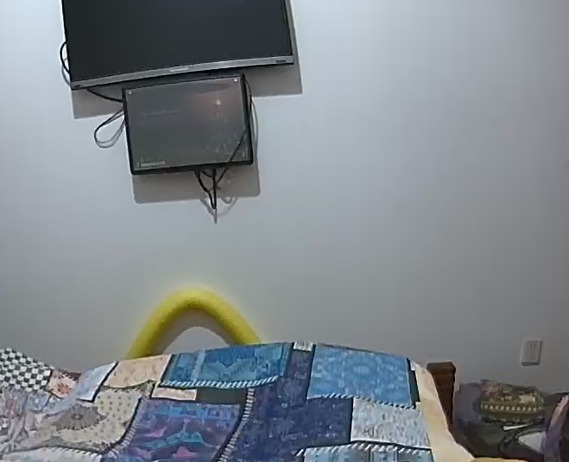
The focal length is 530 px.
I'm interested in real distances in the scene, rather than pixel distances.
(1) Checking: how far is the point at column 507, row 113 from the point at column 356, row 338? Reply in plain English.
Solution: The 3D distance between the point at column 507, row 113 and the point at column 356, row 338 comes to 0.97 metres.
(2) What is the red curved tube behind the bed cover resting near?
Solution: The curved tube is yellow, not red, and it is near the wall.
(3) Does the smaller dark screen at column 188, row 123 sit beyond the 3 metres mark from the camera? Reply YES or NO.
Solution: NO
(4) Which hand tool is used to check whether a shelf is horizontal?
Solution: A spirit level
(5) Roughly how far is the smaller dark screen at column 188, row 123 from the black television at column 175, row 11 in the actual scene? Reply in plain English.
Solution: The smaller dark screen at column 188, row 123 and the black television at column 175, row 11 are 0.38 metres apart.
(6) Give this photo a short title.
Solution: Bedroom wall with mounted screens
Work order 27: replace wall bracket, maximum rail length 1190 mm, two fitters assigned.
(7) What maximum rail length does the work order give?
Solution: The maximum rail length is 1190 mm.
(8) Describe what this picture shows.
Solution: A patchwork cover is spread out in the foreground of a room, with two screens mounted one above the other on a pale wall and some belongings piled off to the right.
(9) Distance of the black television at column 175, row 11 from the lens? Reply in plain English.
Solution: From the viewpoint of this photo, the black television at column 175, row 11 is 1.61 metres away.
